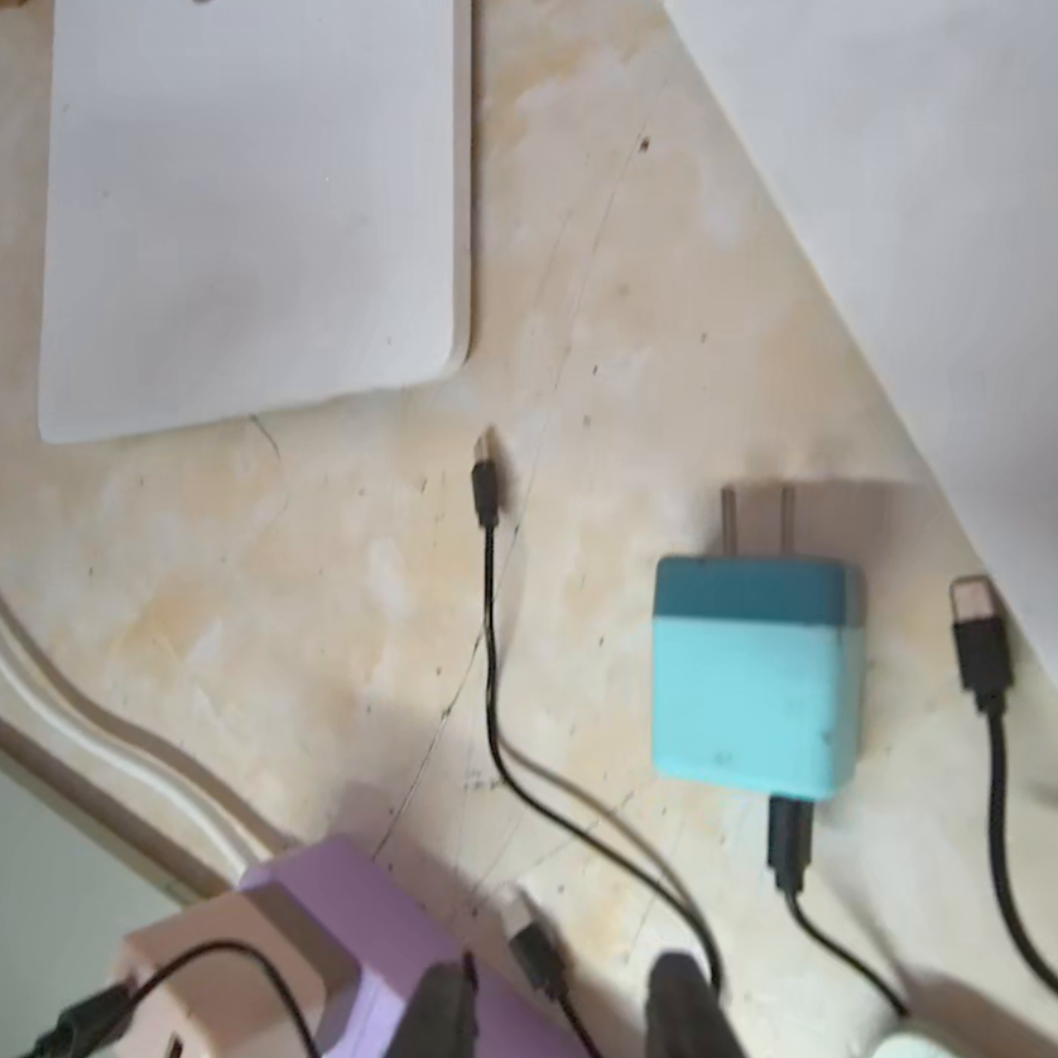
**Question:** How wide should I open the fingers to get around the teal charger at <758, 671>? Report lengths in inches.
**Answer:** about 1.7 in

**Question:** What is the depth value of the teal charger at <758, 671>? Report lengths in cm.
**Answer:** about 17.5 cm

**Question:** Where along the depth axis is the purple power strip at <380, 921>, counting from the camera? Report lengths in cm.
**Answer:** about 23.3 cm

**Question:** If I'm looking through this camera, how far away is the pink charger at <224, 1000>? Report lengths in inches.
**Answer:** about 7.5 in

